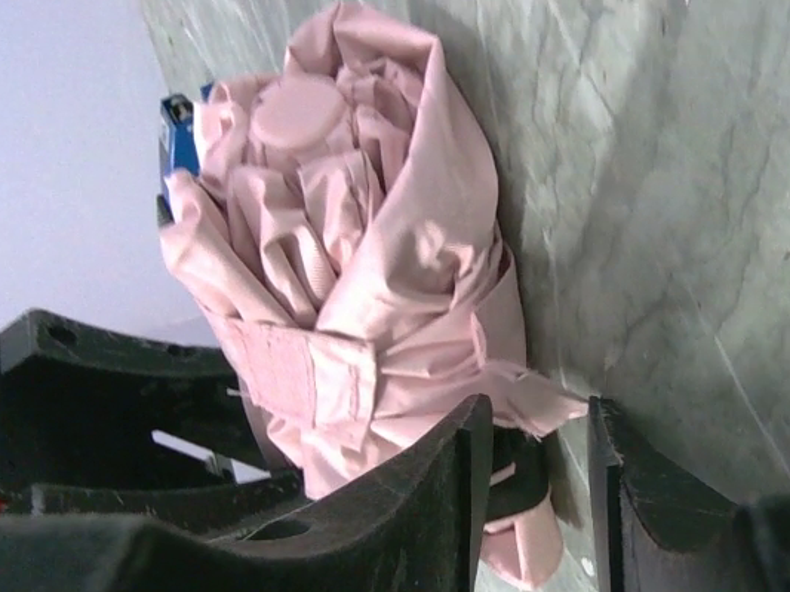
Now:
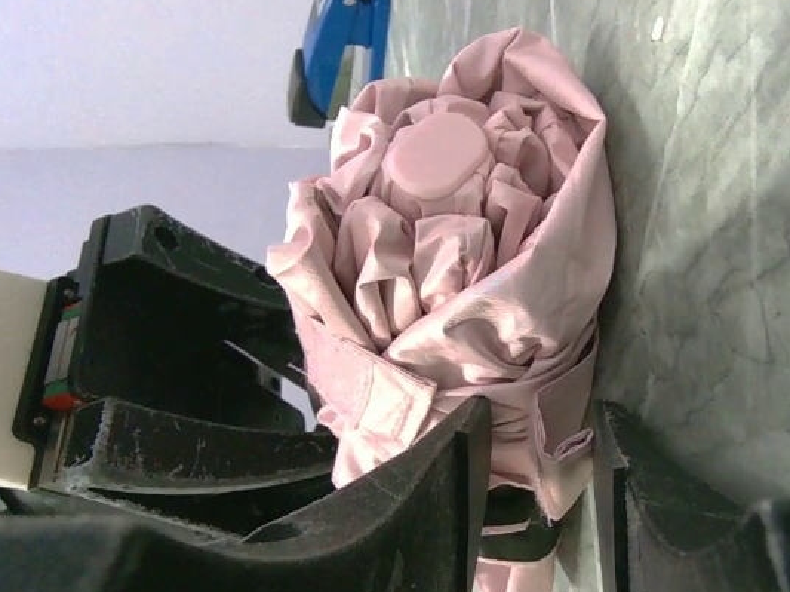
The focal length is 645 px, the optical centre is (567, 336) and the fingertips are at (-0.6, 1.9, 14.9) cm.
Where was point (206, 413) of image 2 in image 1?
[151, 487]
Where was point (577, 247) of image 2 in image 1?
[453, 153]
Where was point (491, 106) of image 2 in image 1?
[338, 76]
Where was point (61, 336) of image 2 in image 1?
out of view
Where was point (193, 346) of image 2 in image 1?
[121, 441]
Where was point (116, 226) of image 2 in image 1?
[6, 338]
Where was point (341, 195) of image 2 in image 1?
[219, 178]
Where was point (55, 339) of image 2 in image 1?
out of view
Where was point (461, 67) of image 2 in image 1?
[298, 50]
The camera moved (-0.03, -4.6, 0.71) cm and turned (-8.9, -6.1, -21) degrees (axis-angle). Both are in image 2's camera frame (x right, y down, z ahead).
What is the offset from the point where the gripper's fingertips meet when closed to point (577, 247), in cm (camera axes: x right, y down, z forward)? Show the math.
Same point in image 1: (453, 153)
Lens distortion: small
With the camera's turn undone = (453, 153) rotated by (8.9, 6.1, 21) degrees = (612, 24)
Shift in y = 24 − 247 = -223 px
Pixels from centre = 24 − 336 = -312 px
Depth = (focal length × move down − pixels from centre × move ahead) ÷ shift = (645 × (-4.6) − (-312) × 0.71) ÷ (-223) = (-2967 − (-221.52)) ÷ (-223) = -2745.48 ÷ (-223) = 12.3 cm
Right of the camera = (x − centre x) × depth ÷ focal length = (577 − 567) × 12.3 ÷ 645 = 0.2 cm
Down from the camera = (y − centre y) × depth ÷ focal length = (247 − 336) × 12.3 ÷ 645 = -1.7 cm
Offset = (right, down, depth) − fingertips = (0.2, -1.7, 12.3) − (-0.6, 1.9, 14.9) = (0.8, -3.6, -2.6) cm
Is that point where the fingertips would close? no
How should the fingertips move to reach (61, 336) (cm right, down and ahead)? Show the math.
Same point in image 1: out of view, so can't triangulate
Depth ≈ 17.0 cm
Right of the camera ≈ -13.5 cm
Down from the camera ≈ 0.0 cm
Offset = (right, down, depth) − fingertips = (-13.5, 0.0, 17.0) − (-0.6, 1.9, 14.9) = (-12.9, -1.9, 2.1) cm
Is that point where the fingertips would close? no
